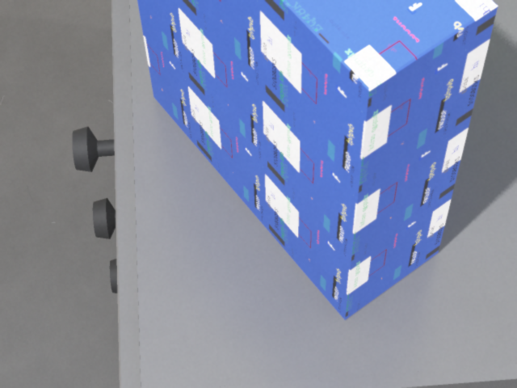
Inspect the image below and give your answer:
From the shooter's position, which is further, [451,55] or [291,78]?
[291,78]

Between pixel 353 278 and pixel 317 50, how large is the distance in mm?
160

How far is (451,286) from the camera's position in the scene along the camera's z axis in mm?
648

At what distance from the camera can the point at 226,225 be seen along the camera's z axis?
0.668 metres

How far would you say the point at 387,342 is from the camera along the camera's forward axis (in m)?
0.633

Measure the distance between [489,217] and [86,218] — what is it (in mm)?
412

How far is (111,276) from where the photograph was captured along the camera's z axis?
0.895 meters

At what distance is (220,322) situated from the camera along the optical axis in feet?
2.102

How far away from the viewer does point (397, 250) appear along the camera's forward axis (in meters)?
0.610

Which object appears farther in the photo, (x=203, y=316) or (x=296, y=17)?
(x=203, y=316)

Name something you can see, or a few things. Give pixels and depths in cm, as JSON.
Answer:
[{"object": "box", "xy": [328, 120], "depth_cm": 50.3}]

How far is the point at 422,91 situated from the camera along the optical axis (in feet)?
1.591

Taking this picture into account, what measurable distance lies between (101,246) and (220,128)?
364 mm

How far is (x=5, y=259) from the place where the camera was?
0.970 meters

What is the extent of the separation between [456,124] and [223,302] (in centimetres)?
17.5

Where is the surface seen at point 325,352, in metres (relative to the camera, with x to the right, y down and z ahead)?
(0.034, 0.081, 0.631)

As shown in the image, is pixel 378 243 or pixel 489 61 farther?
pixel 489 61

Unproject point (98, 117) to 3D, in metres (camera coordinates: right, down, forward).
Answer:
(-0.133, -0.064, 1.032)
